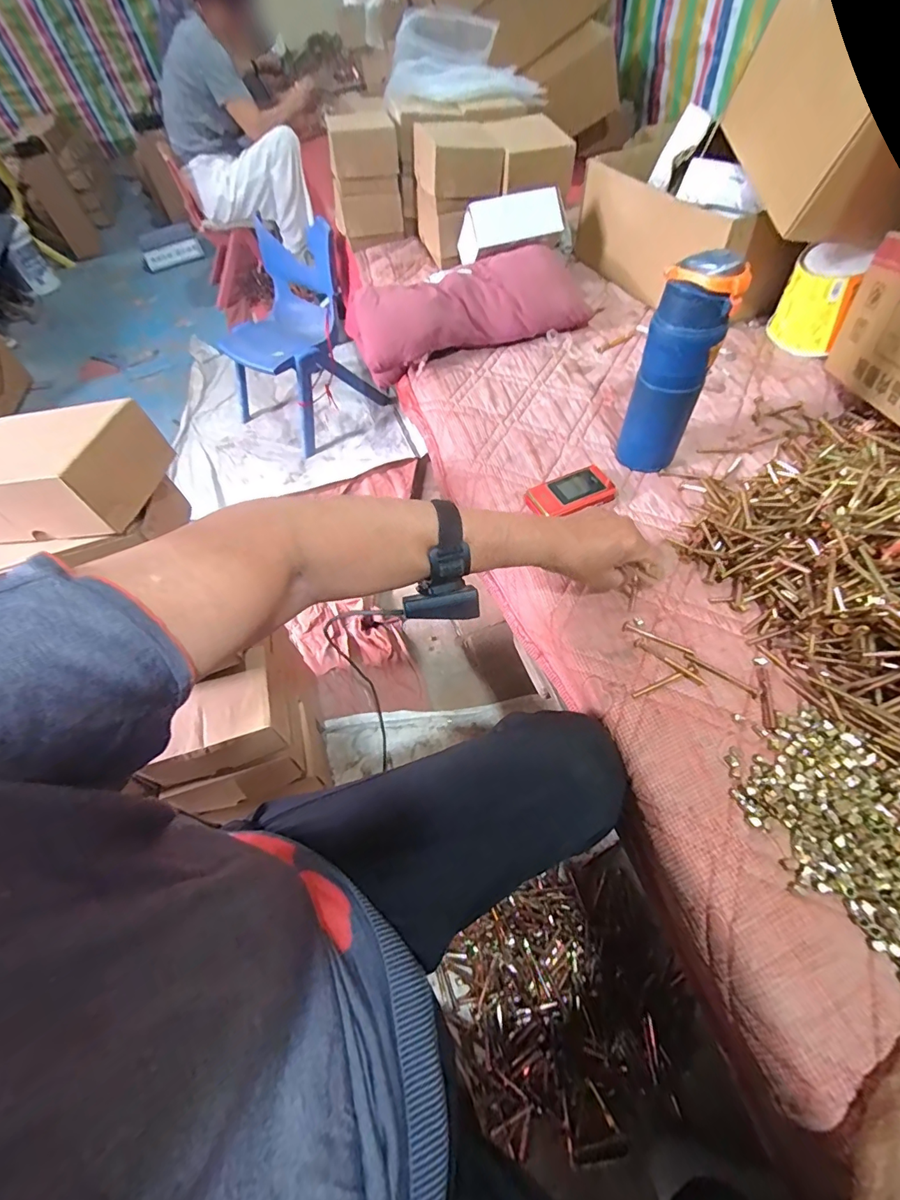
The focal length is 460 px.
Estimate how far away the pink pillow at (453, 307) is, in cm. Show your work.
Edges: (355, 344), (574, 275)
True span ≈ 40.2 cm
Apparent span = sqrt((574 - 355)^2 + (344 - 275)^2) = 230 px
Depth = focal length * true span / apparent span = 460 * 40.2 / 230 = 80.4 cm
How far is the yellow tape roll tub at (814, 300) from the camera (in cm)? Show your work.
Edges: (841, 243), (790, 355)
True span ≈ 18.5 cm
Apparent span = sqrt((841 - 790)^2 + (355 - 243)^2) = 123 px
Depth = focal length * true span / apparent span = 460 * 18.5 / 123 = 69.2 cm
